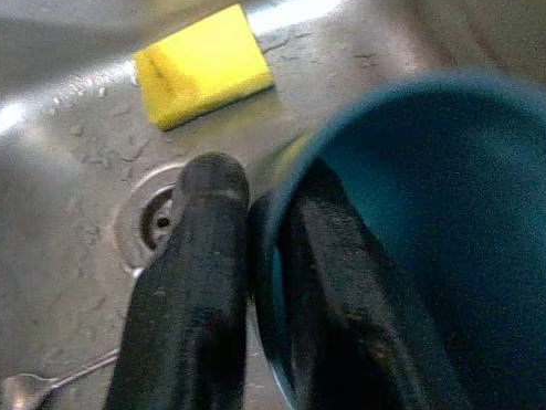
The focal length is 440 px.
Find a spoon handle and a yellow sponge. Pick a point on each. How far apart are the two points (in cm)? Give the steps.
Spoon handle: at (105, 360), depth ~ 26.5 cm
Yellow sponge: at (209, 65), depth ~ 32.0 cm
Offset across the image ~ 19.8 cm
Depth offset = 32.0 - 26.5 = 5.5 cm
Total distance = sqrt(offset across the image**2 + depth offset**2) = sqrt(19.8**2 + 5.5**2) = 20.5 cm
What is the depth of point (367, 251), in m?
0.063
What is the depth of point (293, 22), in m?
0.336
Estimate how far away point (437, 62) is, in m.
0.268
